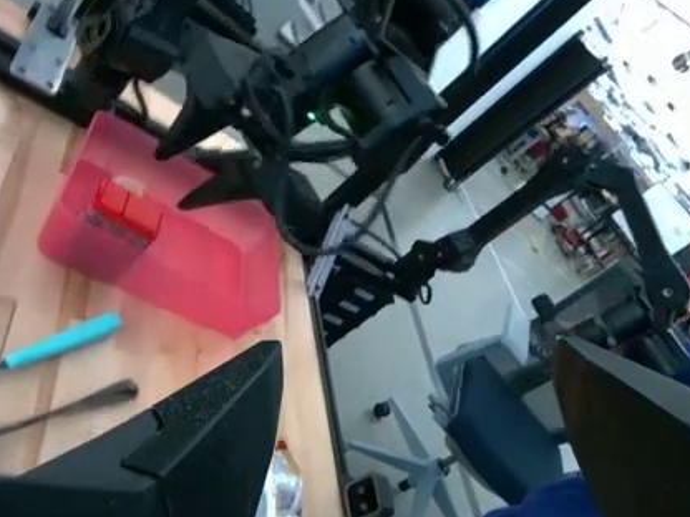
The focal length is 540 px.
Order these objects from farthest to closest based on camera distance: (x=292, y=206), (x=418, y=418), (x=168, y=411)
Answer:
(x=418, y=418) → (x=292, y=206) → (x=168, y=411)

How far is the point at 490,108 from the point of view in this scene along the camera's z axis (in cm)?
495.8

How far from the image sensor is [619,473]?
0.267 feet

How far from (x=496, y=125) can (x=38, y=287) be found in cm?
494.7

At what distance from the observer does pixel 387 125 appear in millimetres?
386

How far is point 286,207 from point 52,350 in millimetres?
237

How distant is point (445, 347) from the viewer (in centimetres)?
308.2

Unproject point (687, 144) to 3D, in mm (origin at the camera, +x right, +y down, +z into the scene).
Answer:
(2820, -936, 4262)

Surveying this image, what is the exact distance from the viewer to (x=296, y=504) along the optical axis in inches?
19.95

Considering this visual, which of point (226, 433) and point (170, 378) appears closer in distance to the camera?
point (226, 433)

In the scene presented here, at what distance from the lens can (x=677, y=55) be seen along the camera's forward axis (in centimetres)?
432.1

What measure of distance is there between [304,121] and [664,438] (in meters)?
0.40

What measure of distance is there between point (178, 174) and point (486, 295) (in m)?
3.70

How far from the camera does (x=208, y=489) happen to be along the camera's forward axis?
2.81 inches

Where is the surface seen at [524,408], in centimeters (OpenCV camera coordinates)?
(66.3, 55.2, 193.2)

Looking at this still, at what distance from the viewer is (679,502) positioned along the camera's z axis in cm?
6.8

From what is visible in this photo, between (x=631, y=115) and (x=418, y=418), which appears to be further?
(x=631, y=115)

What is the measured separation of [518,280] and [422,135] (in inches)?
184.15

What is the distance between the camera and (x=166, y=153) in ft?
1.59

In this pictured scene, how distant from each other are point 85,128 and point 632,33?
520.9 centimetres

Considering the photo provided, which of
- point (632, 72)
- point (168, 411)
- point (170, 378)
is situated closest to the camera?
point (168, 411)

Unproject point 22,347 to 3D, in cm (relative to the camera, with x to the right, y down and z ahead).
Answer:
(-26.7, 7.4, 45.6)

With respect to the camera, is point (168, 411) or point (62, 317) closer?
point (168, 411)
